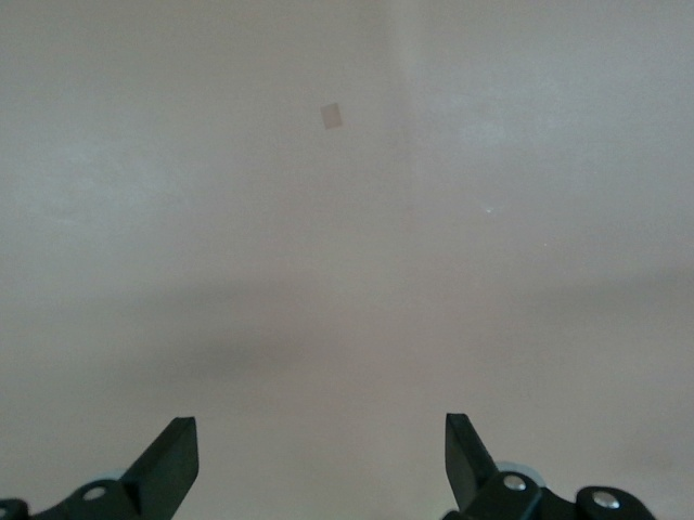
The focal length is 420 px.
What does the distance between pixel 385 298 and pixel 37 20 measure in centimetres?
58.0

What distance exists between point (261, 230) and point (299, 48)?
24.2 cm

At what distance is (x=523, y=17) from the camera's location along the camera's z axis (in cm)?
52.9

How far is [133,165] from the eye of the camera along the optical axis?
565 millimetres

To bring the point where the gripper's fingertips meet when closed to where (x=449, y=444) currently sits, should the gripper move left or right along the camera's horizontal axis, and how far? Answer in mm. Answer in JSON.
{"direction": "right", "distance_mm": 47}

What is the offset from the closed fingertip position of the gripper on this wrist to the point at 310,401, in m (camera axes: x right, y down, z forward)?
(-0.048, 0.140, 0.456)

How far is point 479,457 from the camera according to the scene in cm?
11.6

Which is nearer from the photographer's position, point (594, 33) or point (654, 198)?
point (594, 33)

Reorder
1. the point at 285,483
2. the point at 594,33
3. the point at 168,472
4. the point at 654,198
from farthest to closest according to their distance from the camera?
the point at 285,483 > the point at 654,198 > the point at 594,33 > the point at 168,472

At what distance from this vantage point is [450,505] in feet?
2.127

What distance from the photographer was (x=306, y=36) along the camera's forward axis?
0.536m

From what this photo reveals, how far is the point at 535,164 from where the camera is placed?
1.834 feet

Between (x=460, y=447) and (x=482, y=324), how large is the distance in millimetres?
495

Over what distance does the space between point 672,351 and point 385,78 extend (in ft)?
1.840

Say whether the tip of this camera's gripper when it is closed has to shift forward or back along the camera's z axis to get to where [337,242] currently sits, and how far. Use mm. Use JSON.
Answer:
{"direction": "forward", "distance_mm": 416}

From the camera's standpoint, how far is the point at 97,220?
1.898ft

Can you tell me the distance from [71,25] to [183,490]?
630 millimetres

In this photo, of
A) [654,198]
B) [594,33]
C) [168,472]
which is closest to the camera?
[168,472]

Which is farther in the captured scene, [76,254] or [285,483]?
[285,483]

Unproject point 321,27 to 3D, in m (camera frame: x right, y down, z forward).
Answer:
(-0.037, -0.303, 0.534)

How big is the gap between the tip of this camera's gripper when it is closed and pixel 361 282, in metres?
0.427

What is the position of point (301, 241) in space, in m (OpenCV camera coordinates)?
(-0.067, -0.033, 0.580)

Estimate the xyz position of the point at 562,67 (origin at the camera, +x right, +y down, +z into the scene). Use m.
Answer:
(0.274, -0.255, 0.538)

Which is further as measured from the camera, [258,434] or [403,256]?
[258,434]

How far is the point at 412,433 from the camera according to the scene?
627 mm

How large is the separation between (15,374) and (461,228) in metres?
0.683

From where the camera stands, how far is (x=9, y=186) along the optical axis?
1.876 feet
